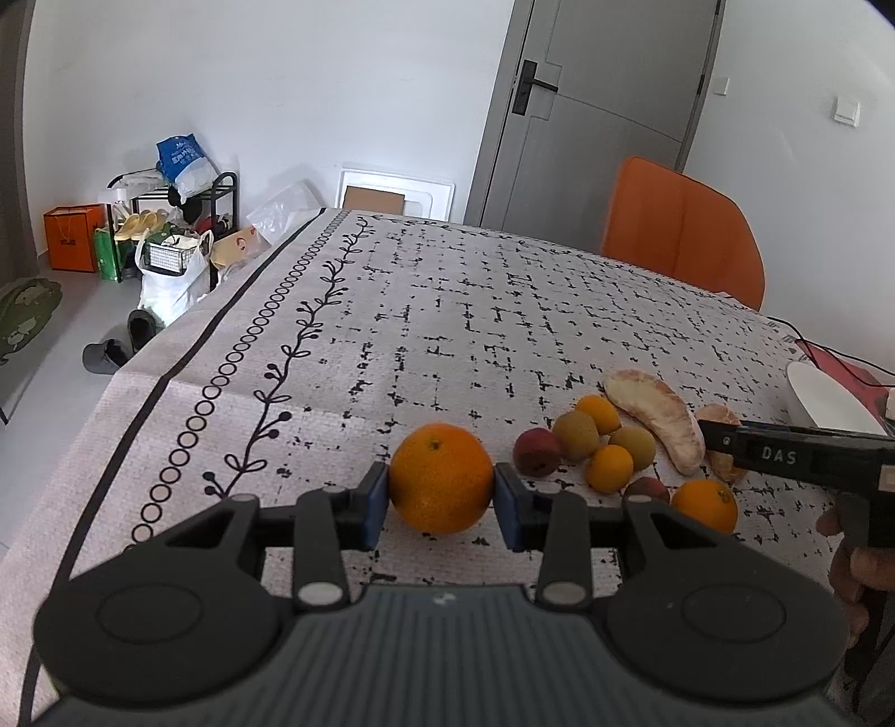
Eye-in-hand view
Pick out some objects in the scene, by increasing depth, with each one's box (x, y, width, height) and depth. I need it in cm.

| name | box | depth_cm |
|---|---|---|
| olive green fruit | [552, 410, 49, 52] | 20.8 |
| olive green fruit | [609, 426, 47, 46] | 21.1 |
| orange chair | [601, 157, 164, 153] | 73.0 |
| black shoe | [82, 339, 48, 36] | 109.3 |
| blue plastic bag | [157, 134, 61, 67] | 128.7 |
| white plastic bag | [97, 170, 68, 34] | 129.5 |
| black shoe | [128, 309, 30, 44] | 130.2 |
| white plastic bag | [135, 241, 75, 86] | 132.2 |
| white plastic bag | [176, 158, 42, 43] | 135.6 |
| white plastic bag | [247, 181, 77, 66] | 142.4 |
| black metal rack | [106, 169, 134, 110] | 150.2 |

